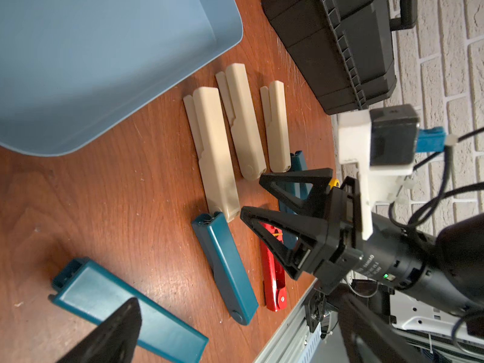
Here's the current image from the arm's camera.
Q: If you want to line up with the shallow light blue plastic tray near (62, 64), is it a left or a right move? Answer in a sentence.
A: In this image, the shallow light blue plastic tray sits on the gripper's left.
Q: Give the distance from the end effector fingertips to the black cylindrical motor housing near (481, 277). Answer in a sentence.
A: The gap from the gripper tips to the black cylindrical motor housing near (481, 277) is around 16.8 centimetres.
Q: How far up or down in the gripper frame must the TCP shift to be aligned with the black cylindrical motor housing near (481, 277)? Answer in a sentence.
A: The gripper's vertical error to the black cylindrical motor housing near (481, 277), expressed in its own frame, is 2.6 centimetres down.
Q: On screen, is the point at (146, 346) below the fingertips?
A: Yes.
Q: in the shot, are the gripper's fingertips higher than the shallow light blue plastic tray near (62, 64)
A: No.
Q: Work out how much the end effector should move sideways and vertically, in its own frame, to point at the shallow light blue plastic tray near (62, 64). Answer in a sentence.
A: The in-plane displacement from the gripper axis to the shallow light blue plastic tray near (62, 64) amounts to 13.3 centimetres to the left and 9.5 centimetres up.
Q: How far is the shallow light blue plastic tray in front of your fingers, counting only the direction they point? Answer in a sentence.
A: Moving straight along its axis, the tool tip reaches the level of the shallow light blue plastic tray after 10.9 centimetres.
